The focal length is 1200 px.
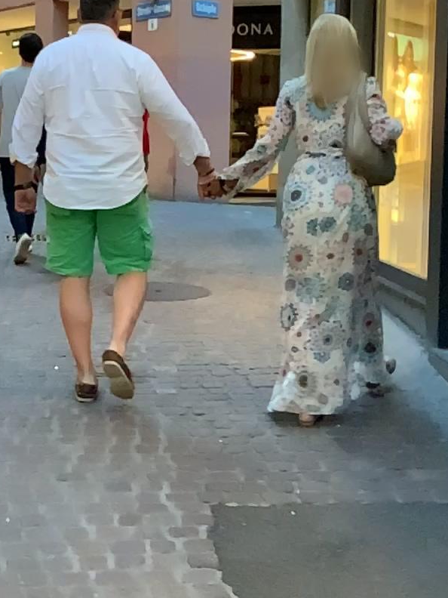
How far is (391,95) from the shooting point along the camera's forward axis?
4.98 meters

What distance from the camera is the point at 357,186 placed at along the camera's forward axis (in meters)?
4.91

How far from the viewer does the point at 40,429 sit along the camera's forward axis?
4.69 meters

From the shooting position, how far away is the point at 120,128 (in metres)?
4.93

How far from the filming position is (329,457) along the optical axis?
176 inches

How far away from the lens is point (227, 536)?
12.0ft
